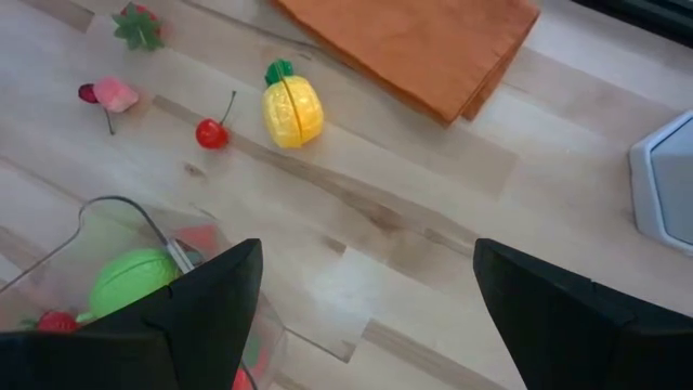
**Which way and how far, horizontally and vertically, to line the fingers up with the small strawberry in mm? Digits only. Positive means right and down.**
-195, -87

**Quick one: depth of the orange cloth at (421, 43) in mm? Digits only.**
296

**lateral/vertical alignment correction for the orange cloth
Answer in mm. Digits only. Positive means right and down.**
52, -71

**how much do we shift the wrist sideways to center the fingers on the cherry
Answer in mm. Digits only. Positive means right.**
-125

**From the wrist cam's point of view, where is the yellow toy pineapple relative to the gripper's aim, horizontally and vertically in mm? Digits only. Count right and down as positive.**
-52, -22

